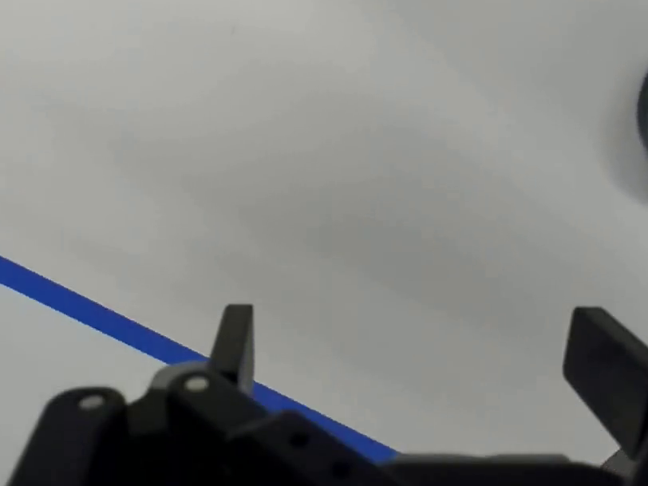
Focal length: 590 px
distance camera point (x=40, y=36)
I'd estimate 37.0 cm.
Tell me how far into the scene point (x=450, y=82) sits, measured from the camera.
Maybe 37.9 cm.
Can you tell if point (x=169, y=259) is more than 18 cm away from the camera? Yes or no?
Yes
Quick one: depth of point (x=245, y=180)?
The depth is 40.8 cm.
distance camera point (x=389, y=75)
It's roughly 37.8 cm from the lens.
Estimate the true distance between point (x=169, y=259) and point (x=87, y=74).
Close to 13.9 cm.
